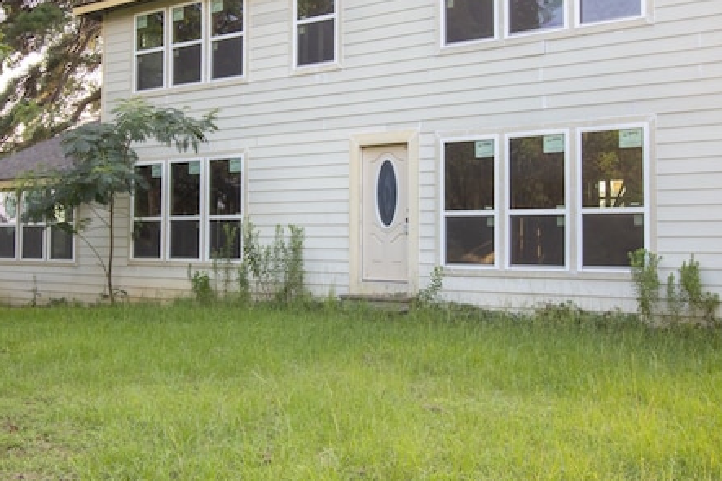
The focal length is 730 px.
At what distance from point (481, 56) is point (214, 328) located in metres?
4.45

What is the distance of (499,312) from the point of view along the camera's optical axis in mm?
8439

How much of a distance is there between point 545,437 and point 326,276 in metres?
6.27

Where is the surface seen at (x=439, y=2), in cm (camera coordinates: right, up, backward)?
(98, 298, -907)

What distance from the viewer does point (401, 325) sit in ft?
26.1

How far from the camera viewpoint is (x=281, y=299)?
9943 millimetres

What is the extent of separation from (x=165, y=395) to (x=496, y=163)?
518cm

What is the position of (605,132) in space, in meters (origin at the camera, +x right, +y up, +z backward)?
(2.62, 1.16, -7.97)

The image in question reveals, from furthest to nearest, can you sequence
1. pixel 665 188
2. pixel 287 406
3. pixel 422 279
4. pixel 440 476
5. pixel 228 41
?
1. pixel 228 41
2. pixel 422 279
3. pixel 665 188
4. pixel 287 406
5. pixel 440 476

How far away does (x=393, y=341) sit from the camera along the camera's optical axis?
682cm

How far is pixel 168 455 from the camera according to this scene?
3.47 metres

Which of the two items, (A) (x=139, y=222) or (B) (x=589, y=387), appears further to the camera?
(A) (x=139, y=222)

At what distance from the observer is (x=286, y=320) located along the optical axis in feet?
27.2

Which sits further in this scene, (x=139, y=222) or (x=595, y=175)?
(x=139, y=222)

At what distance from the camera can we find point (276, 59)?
10.4 metres

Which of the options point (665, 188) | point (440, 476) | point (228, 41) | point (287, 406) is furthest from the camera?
point (228, 41)

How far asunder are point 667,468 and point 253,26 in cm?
895

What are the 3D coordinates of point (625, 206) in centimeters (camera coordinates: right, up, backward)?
(277, 37, -786)

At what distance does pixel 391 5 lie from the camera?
373 inches

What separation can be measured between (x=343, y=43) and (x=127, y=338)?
4930 millimetres

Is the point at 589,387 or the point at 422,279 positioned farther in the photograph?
the point at 422,279

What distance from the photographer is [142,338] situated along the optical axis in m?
7.15

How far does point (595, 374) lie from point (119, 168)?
7.16 metres
